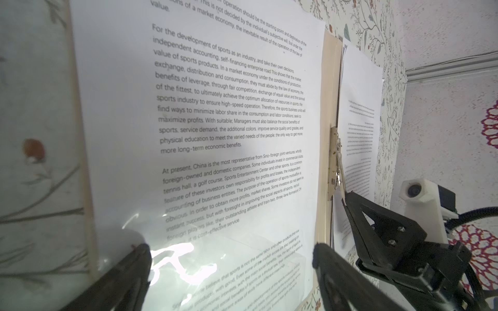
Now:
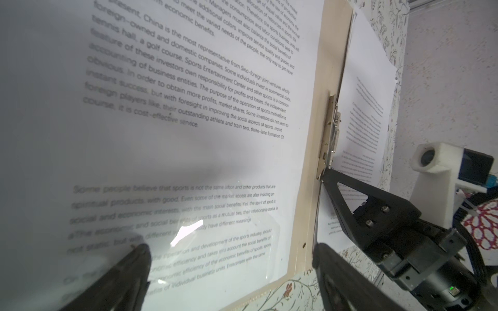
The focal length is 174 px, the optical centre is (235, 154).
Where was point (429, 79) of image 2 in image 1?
[422, 136]
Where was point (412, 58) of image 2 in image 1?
[408, 118]
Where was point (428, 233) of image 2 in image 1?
moved
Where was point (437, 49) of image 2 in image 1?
[428, 114]
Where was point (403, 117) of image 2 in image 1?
[400, 164]
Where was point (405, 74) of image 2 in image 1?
[402, 129]
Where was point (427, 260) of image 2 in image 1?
moved
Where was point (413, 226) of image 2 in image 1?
moved
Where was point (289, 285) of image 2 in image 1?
hidden
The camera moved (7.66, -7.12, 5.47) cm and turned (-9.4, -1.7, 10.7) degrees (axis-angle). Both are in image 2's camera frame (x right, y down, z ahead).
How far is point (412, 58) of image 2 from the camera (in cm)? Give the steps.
In image 1: (408, 118)
Lens distortion: small, but non-square pixels can throw off triangulation
Estimated depth ≈ 52.1 cm
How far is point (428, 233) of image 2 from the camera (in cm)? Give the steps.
In image 1: it moved, so can't triangulate
Estimated depth ≈ 15.8 cm
